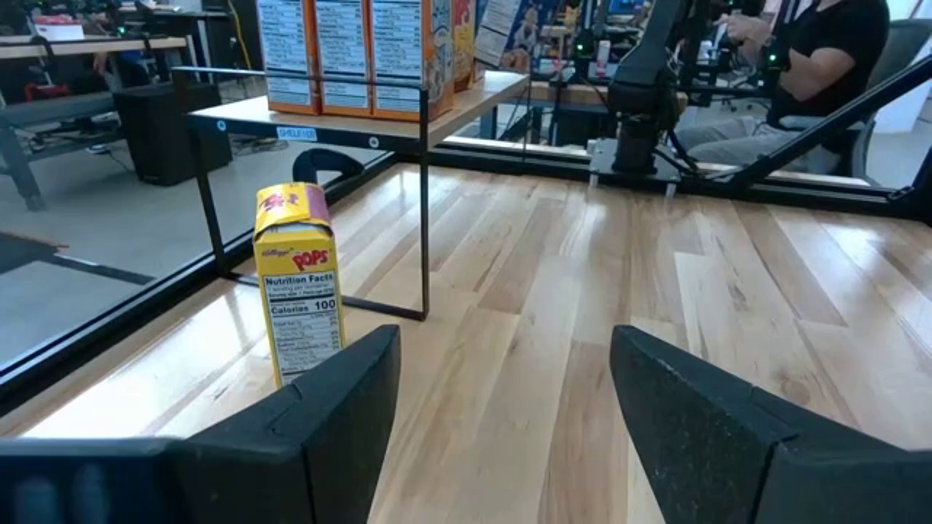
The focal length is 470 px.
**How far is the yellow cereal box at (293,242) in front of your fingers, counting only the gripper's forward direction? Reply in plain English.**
The remaining forward travel before the fingers are even with the yellow cereal box at (293,242) is 13.2 cm.

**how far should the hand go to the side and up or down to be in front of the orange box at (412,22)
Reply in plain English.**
The gripper is lined up with the orange box at (412,22) once it moves 4.9 cm to the left and 10.2 cm up.

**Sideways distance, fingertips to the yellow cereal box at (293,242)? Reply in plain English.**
The horizontal offset in the image from the tool tip to the yellow cereal box at (293,242) is 10.0 cm to the left.

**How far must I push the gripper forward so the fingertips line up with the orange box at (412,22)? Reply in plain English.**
The axial distance from the jaws to the orange box at (412,22) is 25.9 cm.

